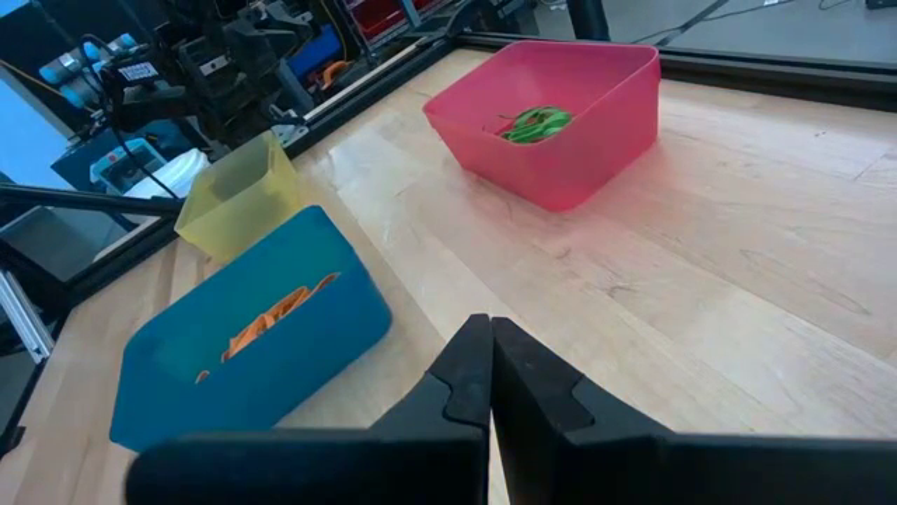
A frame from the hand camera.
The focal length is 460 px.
Operator: For a 5 in opening, is the blue basket at pixel column 254, row 387 narrow enough? (Y/N)
Robot: N.
Operator: What depth would a depth sensor at the camera report for the blue basket at pixel column 254, row 387?
Robot: Approximately 11.2 in.
